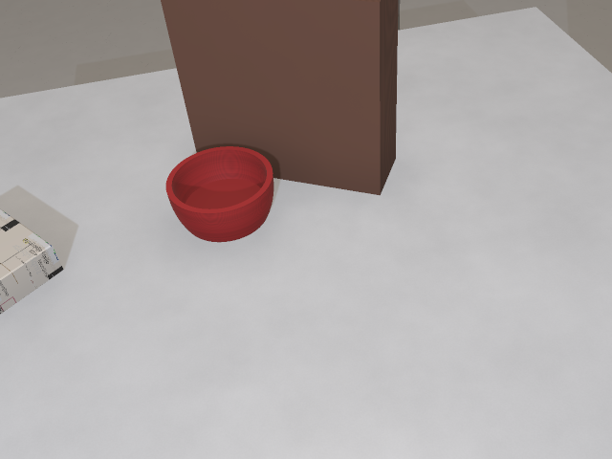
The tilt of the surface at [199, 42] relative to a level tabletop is 90 deg.
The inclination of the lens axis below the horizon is 42 deg.
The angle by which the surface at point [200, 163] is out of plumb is 3 deg.
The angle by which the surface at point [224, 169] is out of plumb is 11 deg.
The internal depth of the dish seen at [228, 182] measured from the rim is 0.024 meters.
